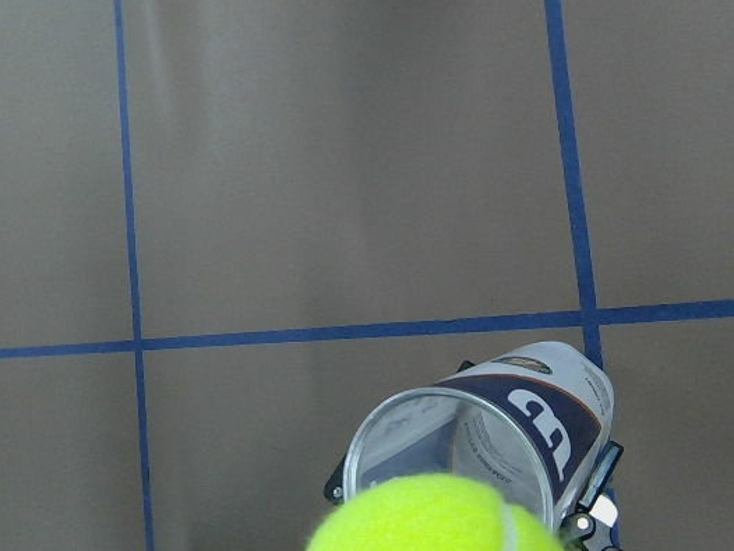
Q1. If I'm looking through this camera, how far away is the surface at x=215, y=76? (in inches)
A1. 21.7 inches

Q2. Which lies at the greater depth: the surface at x=267, y=55 or the surface at x=119, y=547?
A2. the surface at x=119, y=547

Q3. In this picture, how far from the camera is the surface at x=113, y=546? (in inches)
A3. 24.1 inches

Q4. Tell me how far into the scene the surface at x=112, y=384 sits, measured from the camera. (in inches)
A4. 24.2 inches

Q5. Kindly provide the distance between the surface at x=119, y=547 and the surface at x=113, y=546. (in inches)
A5. 0.3 inches

Q6. The surface at x=14, y=94 is how far from the camera? (in inches)
A6. 27.1 inches

Q7. Give the depth of the surface at x=117, y=59 relative to the camera. (in inches)
A7. 24.1 inches

